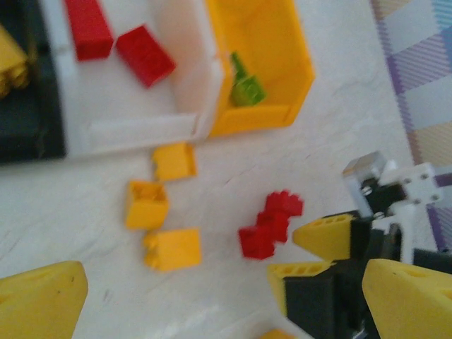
I need the distance from the fingertips to the small green brick at (248, 93). Measure in cm. Reply in plain English. About 25.6 centimeters straight-line.
